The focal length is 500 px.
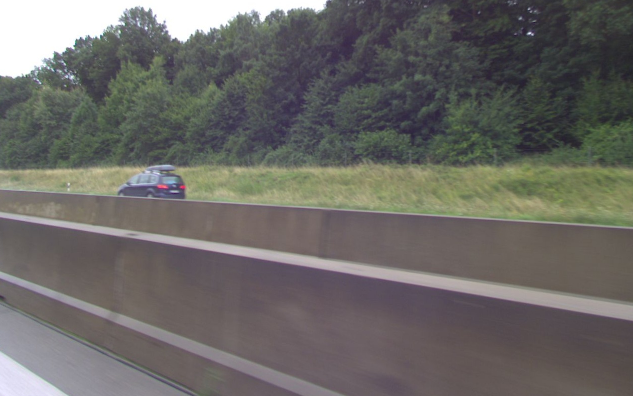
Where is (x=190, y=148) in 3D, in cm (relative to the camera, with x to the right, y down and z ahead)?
(-1525, -579, 5942)

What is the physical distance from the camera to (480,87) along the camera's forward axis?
43.2 meters

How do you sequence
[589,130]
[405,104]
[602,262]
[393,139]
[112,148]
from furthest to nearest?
[112,148], [405,104], [393,139], [589,130], [602,262]

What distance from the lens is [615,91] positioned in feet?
117

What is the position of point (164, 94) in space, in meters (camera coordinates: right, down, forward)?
(-20.94, -13.81, 67.02)

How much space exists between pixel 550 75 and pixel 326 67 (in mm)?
24159

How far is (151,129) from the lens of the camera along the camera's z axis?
214ft

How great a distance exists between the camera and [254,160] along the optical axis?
2157 inches

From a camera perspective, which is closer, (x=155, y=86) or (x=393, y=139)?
(x=393, y=139)

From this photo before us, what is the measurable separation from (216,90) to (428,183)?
43.2 metres

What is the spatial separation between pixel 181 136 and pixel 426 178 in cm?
4096

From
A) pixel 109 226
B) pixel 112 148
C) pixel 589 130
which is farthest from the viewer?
pixel 112 148

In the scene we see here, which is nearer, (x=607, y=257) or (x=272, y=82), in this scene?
(x=607, y=257)

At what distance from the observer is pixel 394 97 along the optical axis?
4728cm

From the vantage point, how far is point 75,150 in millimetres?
76363

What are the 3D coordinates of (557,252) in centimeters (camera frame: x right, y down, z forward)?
(219, 48, 472)

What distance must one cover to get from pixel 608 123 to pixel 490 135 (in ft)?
27.1

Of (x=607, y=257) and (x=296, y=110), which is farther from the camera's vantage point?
(x=296, y=110)

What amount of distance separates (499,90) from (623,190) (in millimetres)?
23100

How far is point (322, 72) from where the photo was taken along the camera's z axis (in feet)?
185

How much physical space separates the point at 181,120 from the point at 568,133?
142 feet

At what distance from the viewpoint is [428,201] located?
2764cm

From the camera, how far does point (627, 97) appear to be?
37.4m
